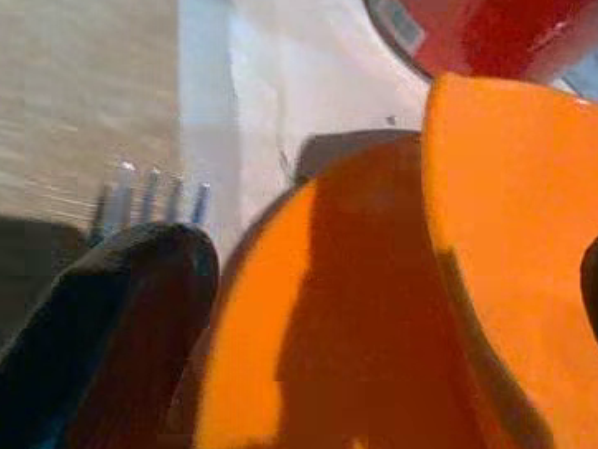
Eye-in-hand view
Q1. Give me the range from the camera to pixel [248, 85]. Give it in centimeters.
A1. 23.3 centimeters

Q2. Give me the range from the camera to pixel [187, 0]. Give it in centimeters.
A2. 24.5 centimeters

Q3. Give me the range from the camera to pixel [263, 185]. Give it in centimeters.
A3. 20.2 centimeters

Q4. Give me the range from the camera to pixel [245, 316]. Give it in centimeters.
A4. 15.0 centimeters

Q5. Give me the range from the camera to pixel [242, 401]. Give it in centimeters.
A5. 13.6 centimeters

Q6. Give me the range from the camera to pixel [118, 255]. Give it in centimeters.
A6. 8.3 centimeters

